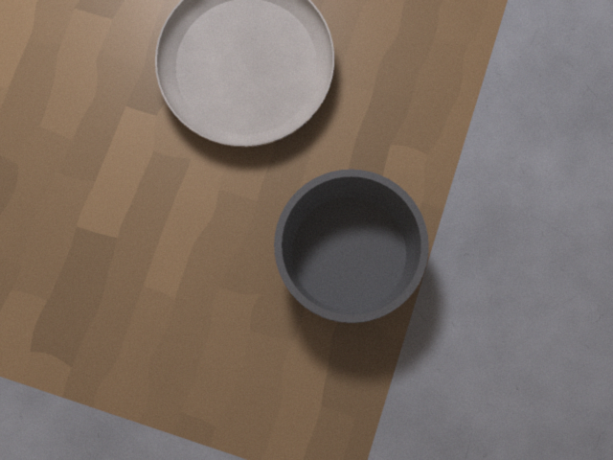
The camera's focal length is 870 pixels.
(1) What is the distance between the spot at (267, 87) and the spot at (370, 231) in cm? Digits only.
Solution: 11.1
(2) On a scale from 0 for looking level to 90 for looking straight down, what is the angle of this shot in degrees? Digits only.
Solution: 81
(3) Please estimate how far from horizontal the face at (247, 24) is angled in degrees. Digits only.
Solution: 0
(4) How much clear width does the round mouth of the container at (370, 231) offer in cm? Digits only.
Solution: 7.9
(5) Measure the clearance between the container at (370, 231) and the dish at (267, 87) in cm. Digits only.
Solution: 3.7
